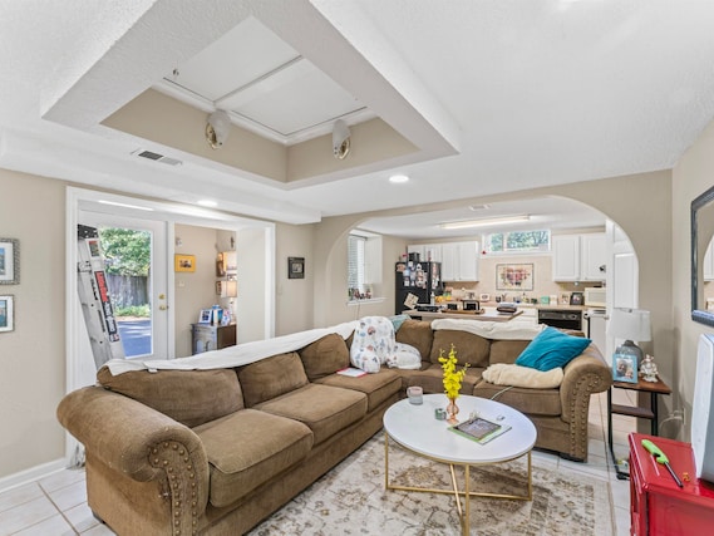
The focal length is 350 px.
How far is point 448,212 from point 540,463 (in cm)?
303

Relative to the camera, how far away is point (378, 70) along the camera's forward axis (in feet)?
4.13

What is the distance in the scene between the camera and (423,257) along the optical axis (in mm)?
7353

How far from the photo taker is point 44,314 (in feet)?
8.59

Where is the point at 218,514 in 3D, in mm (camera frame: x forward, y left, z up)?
(1742, 677, -1216)

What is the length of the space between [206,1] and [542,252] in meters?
6.48

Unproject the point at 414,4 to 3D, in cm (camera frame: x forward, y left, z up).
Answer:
(111, -19, 85)

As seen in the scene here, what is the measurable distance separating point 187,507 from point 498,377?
2379mm

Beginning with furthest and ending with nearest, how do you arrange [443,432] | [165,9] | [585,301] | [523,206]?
1. [585,301]
2. [523,206]
3. [443,432]
4. [165,9]

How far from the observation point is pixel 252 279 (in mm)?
4570

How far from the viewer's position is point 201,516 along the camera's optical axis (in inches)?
65.8

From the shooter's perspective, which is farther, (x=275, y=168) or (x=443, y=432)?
(x=275, y=168)

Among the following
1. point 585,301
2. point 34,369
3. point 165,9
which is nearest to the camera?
point 165,9

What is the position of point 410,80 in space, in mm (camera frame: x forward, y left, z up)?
(1490, -238, 811)

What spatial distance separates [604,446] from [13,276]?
4566mm

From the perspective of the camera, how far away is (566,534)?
1.80 m

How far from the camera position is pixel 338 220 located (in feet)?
15.6

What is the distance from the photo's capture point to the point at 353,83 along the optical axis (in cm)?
135

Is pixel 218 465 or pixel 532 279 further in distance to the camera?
pixel 532 279

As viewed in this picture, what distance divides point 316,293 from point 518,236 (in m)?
4.12

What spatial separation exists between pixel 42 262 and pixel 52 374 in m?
0.82

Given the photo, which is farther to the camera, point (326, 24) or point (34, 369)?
point (34, 369)

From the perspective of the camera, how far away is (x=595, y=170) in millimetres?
2741
